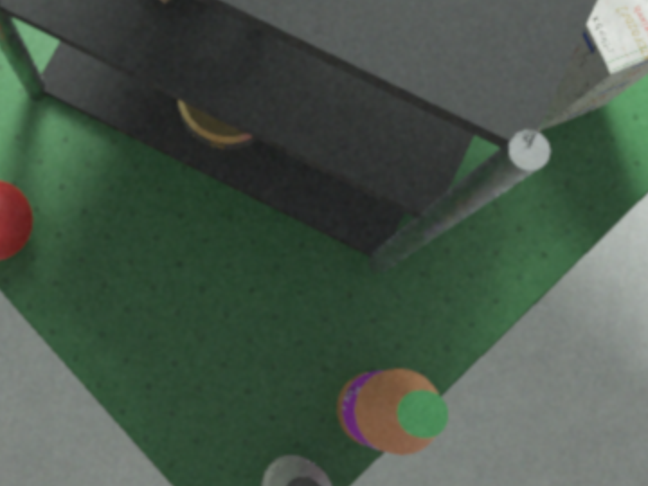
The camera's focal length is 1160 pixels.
**Question:** What is the distance between the camera and point (x=171, y=29), in cm? No need to be exact. Spell it out.
**Answer:** Seventy-six centimetres.

**Question:** If you measured from the camera, would point (x=80, y=422) or point (x=432, y=434) be closer?
**Answer:** Point (x=432, y=434).

**Question:** nearer the camera? point (x=501, y=90) or point (x=490, y=319)
**Answer:** Point (x=501, y=90).

